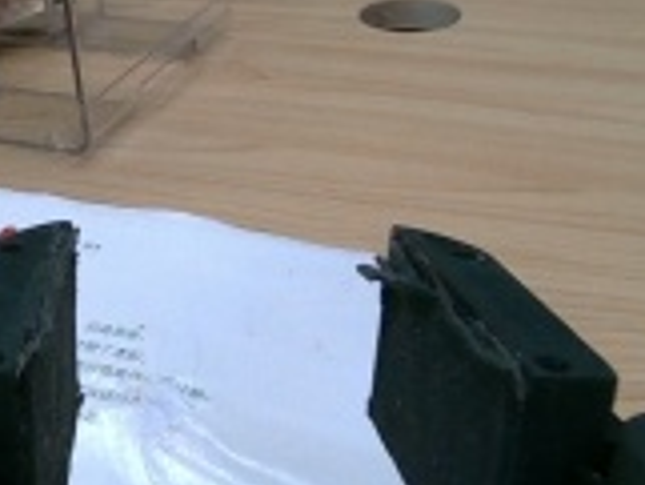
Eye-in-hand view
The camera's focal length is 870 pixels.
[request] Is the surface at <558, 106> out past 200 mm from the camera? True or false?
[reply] true
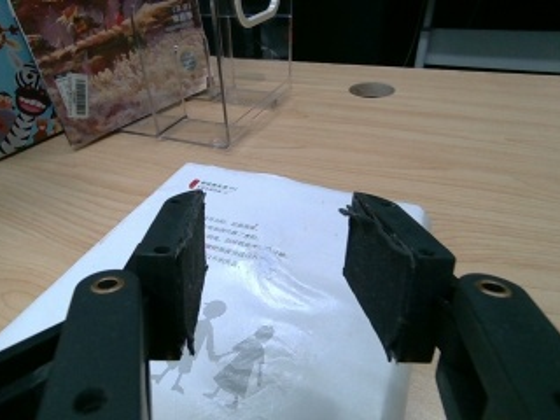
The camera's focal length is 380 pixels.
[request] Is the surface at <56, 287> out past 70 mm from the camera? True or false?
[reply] true
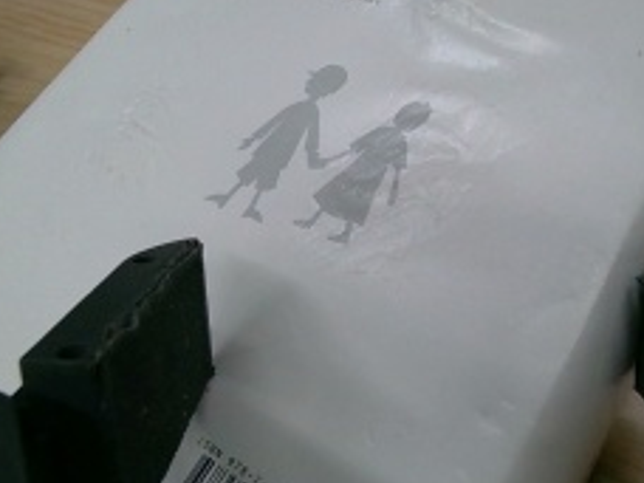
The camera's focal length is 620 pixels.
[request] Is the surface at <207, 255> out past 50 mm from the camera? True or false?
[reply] true
